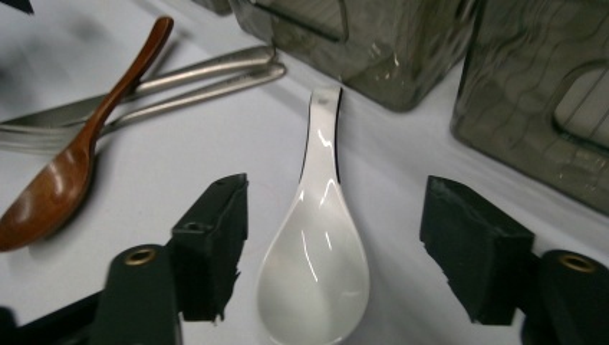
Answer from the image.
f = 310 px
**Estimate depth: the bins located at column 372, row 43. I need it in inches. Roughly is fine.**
approx. 5 in

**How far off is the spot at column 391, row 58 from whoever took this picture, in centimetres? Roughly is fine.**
approx. 14 cm

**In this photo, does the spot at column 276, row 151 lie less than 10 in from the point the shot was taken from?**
yes

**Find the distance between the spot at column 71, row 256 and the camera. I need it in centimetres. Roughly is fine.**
approx. 16 cm

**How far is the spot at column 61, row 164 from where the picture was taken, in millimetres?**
approx. 181 mm

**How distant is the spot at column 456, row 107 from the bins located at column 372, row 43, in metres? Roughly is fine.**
approx. 0.05 m

